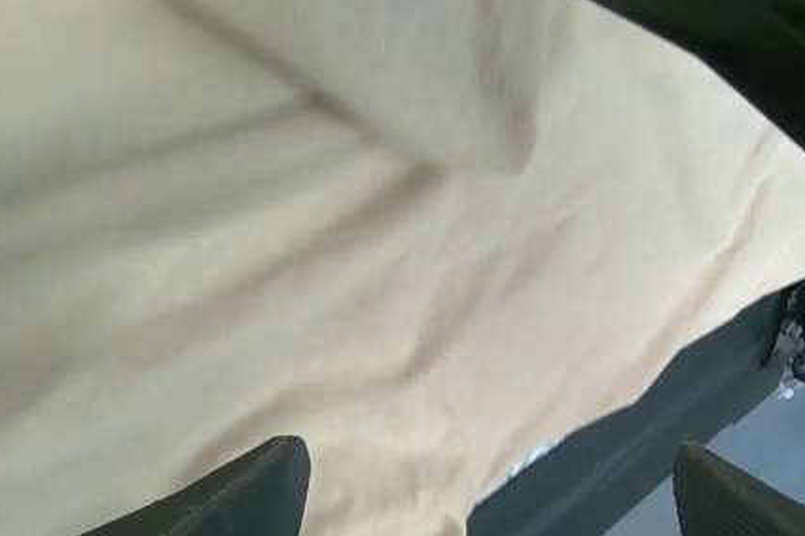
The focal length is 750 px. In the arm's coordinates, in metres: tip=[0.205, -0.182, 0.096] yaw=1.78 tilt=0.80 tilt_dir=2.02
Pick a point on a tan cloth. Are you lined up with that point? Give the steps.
Tan cloth: pixel (209, 222)
Spot straight below the gripper: (280, 297)
Offset right in the image ≈ -0.013 m
Offset up in the image ≈ 0.027 m
Image right, in the arm's axes = (cos(yaw), sin(yaw)) = (cos(1.78), sin(1.78)) = (-0.208, 0.978)
Image up, in the arm's axes = (-sin(yaw), cos(yaw)) = (-0.978, -0.208)
Move = offset right × image right + offset up × image up = -0.013 × (-0.208, 0.978) + 0.027 × (-0.978, -0.208) = (-0.024, -0.018) m
Target = tip + move = (0.205, -0.182) + (-0.024, -0.018) = (0.181, -0.200) m
Distance to move = √((-0.024)² + (-0.018)²) = 0.030 m
Lined up (within 0.02 m)? 0.030 ≥ 0.02, so no
